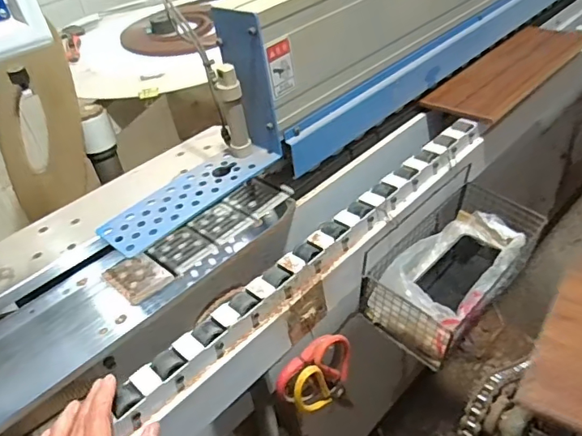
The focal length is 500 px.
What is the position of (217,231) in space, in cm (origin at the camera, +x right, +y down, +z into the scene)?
(-9.5, 1.7, 64.4)

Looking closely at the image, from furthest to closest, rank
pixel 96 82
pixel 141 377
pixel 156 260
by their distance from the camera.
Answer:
pixel 96 82, pixel 156 260, pixel 141 377

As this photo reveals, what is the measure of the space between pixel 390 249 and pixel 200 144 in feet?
1.081

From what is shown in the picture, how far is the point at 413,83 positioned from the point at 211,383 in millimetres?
541

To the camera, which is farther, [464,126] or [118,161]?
[118,161]

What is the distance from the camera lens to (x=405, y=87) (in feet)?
2.558

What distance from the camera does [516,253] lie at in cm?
71.8

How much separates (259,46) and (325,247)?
0.241m

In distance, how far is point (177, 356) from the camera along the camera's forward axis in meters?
0.490

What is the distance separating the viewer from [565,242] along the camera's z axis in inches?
77.66

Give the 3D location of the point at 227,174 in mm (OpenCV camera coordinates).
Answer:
(-79, -54, 617)

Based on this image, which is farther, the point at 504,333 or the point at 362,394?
the point at 504,333

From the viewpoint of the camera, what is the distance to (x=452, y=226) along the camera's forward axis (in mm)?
786

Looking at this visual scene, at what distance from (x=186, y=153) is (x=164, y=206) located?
0.190 meters

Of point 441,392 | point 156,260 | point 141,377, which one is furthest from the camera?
point 441,392

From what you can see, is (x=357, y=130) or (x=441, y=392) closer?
(x=357, y=130)

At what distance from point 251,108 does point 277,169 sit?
12.0 centimetres

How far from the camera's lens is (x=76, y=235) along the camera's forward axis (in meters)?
0.623

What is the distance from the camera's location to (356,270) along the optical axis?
63.9 cm

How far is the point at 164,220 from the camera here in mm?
562

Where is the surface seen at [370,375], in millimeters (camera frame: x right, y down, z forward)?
(196, 391, 1234)

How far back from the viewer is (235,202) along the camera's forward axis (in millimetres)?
687

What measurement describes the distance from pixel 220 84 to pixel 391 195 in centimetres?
25.9
